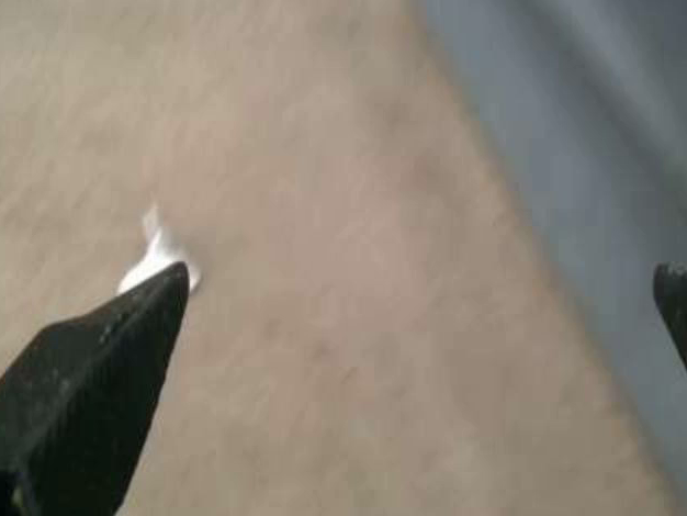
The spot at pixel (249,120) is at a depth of 70.8 cm.
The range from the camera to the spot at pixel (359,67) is 80.5 cm.
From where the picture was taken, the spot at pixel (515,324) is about 54.4 cm away.
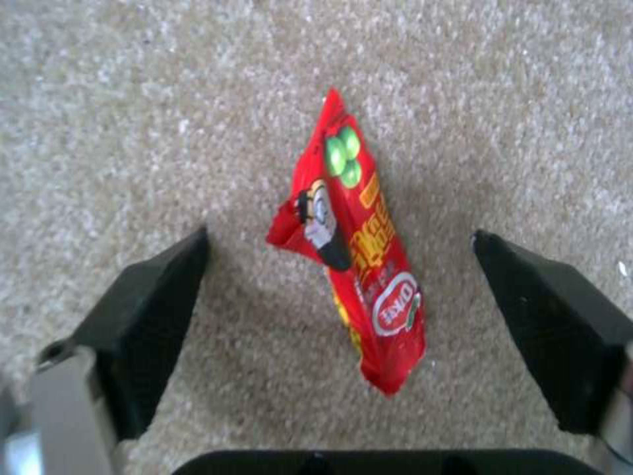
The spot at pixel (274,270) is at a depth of 11.5 cm.
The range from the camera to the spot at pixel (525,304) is 9.3 cm.
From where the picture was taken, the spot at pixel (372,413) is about 11.7 cm away.
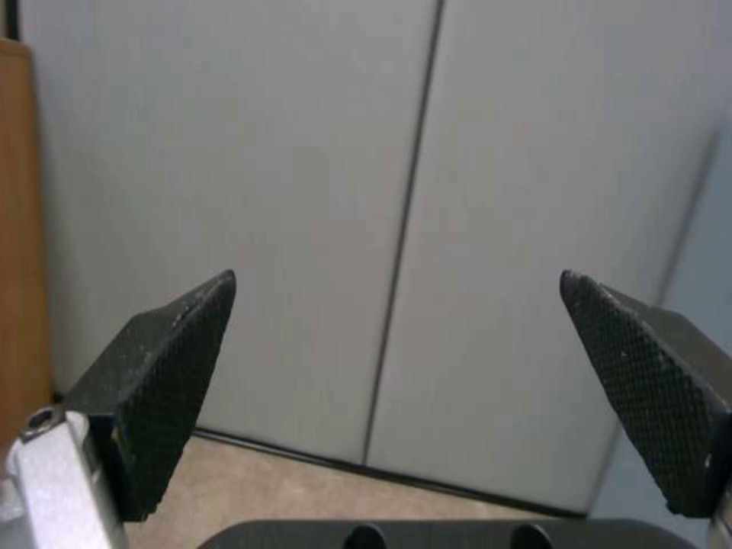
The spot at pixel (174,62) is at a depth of 49.1 cm.
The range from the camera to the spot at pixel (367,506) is 62.5 cm.
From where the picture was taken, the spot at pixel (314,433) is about 64.4 cm away.
